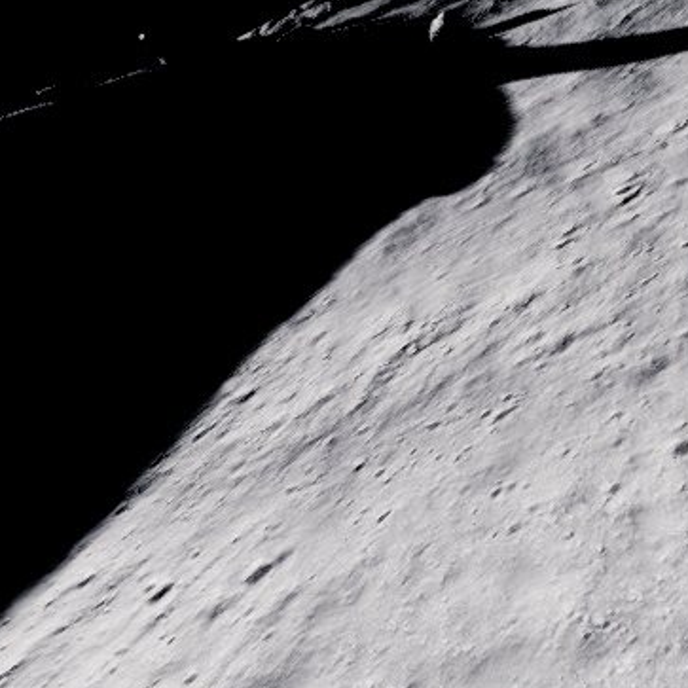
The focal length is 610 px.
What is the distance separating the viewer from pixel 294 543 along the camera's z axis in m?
15.5

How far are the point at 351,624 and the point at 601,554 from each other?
4.76 meters

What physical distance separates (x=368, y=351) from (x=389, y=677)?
12.3 meters

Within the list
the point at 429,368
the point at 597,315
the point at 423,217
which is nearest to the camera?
the point at 597,315

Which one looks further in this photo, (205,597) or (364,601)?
(205,597)

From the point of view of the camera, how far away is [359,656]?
11.6 metres

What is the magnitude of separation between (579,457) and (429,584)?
12.9ft

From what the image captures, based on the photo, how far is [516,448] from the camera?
46.4 ft

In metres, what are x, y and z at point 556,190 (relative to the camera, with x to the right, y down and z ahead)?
(9.06, -6.71, 26.56)

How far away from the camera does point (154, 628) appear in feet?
51.1

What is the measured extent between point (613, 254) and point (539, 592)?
39.6 feet

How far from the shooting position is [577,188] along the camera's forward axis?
25.6 m

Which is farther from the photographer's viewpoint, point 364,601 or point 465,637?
point 364,601

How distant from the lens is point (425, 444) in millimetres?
15908

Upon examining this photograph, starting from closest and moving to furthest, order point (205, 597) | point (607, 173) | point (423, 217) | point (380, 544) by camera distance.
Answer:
point (380, 544) < point (205, 597) < point (607, 173) < point (423, 217)

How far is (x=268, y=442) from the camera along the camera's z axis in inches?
804

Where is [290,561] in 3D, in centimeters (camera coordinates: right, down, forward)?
(-132, 511, 1495)

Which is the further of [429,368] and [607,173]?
[607,173]

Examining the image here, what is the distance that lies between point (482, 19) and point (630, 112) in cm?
5611

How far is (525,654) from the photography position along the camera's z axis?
10.1m

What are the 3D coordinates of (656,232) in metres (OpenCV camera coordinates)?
(9.55, -3.53, 19.40)

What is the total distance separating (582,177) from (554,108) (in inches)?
519

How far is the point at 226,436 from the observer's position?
2229 cm
